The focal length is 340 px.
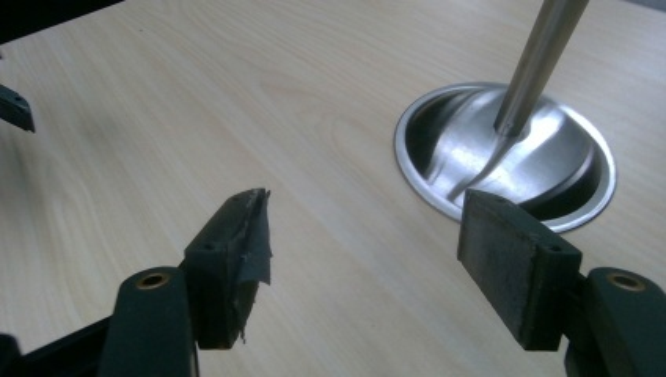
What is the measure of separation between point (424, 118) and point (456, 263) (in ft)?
0.383

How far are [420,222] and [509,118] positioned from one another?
8.6 cm

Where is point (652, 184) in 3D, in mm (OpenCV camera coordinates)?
(205, -2, 218)

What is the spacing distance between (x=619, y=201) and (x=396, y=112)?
158 mm

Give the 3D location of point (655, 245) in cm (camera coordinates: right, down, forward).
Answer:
(18.3, 3.3, 19.2)

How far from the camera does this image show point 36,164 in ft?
0.887

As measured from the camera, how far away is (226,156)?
259mm

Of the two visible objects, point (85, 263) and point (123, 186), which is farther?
point (123, 186)

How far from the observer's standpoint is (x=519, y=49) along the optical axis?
313mm

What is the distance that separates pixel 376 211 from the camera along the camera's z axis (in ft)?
0.723

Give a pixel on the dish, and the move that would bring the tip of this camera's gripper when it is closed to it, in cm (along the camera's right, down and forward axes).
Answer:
(577,168), offset (15.3, -1.9, 11.2)

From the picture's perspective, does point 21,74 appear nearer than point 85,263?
No

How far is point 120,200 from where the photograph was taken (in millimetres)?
242

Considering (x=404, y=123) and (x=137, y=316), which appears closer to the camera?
(x=137, y=316)

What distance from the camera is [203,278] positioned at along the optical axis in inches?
2.66

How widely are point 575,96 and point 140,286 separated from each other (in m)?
0.325

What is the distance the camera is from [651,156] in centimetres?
23.1

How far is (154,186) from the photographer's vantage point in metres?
0.247
